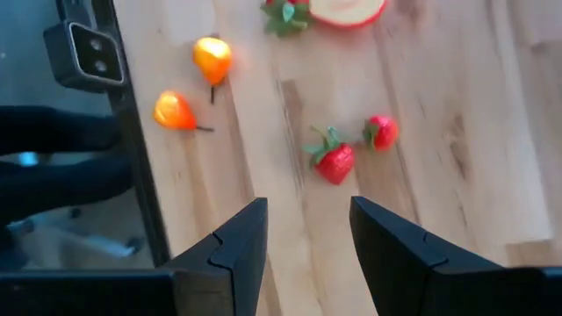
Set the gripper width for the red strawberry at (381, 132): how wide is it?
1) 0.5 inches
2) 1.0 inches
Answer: 2) 1.0 inches
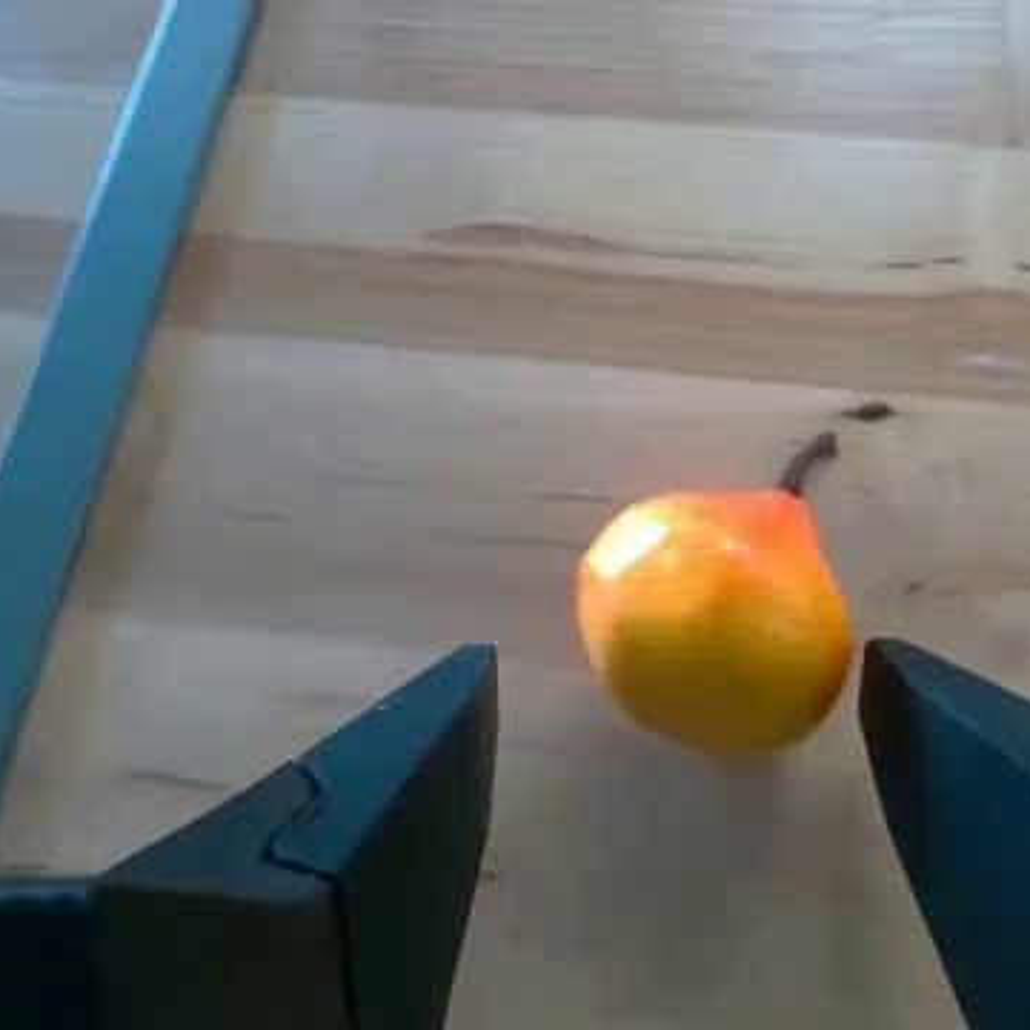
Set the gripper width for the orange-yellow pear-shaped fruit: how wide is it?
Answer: 1.1 inches.
